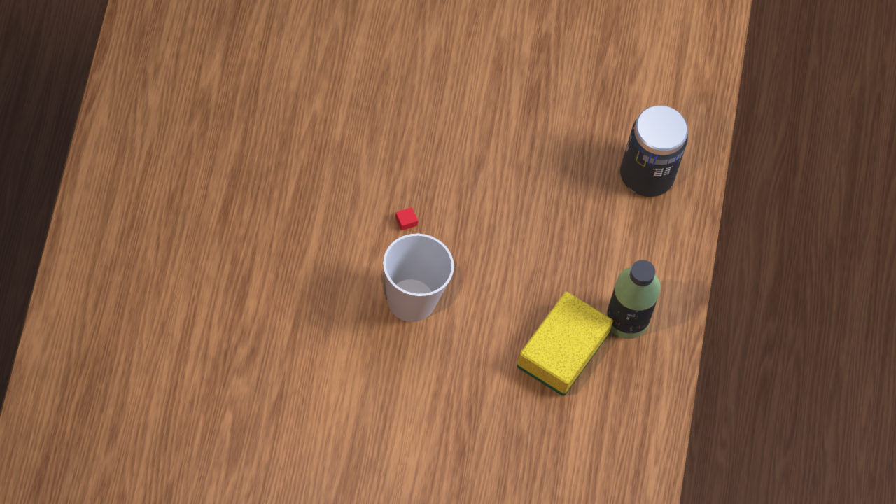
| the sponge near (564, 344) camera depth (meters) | 4.10 |
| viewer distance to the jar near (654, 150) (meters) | 4.16 |
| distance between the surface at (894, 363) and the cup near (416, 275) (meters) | 1.33 |
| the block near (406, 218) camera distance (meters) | 4.19 |
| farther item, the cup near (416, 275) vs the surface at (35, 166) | surface at (35, 166) |
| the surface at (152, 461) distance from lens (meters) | 4.01 |
